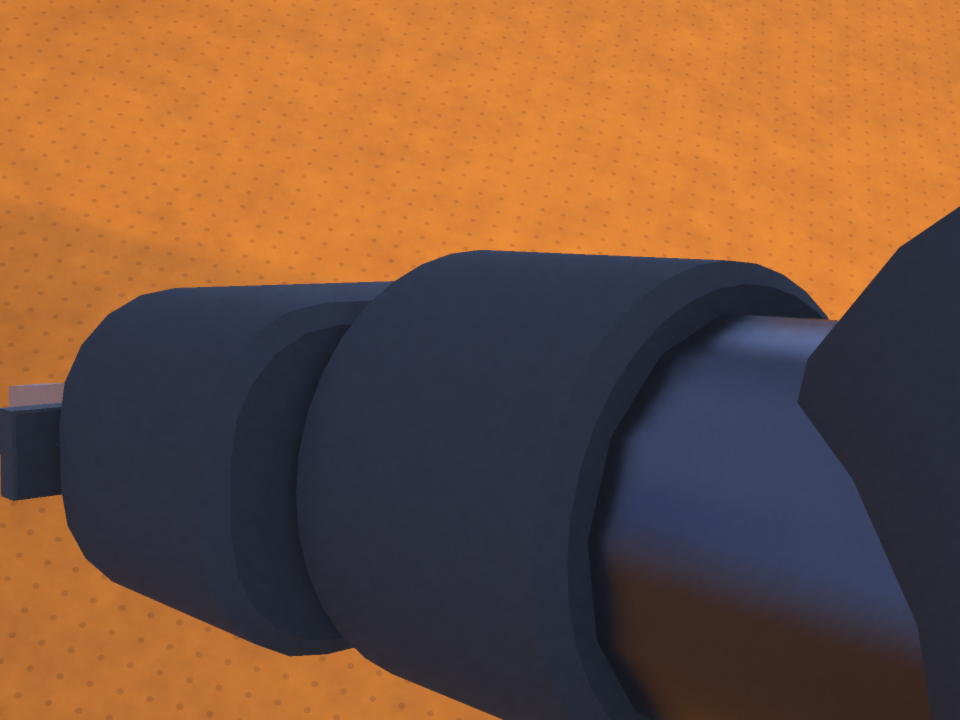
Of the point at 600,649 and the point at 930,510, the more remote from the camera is the point at 600,649.
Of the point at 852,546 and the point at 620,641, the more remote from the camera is the point at 620,641.
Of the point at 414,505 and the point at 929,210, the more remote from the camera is the point at 929,210.
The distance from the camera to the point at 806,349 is 166 millimetres.
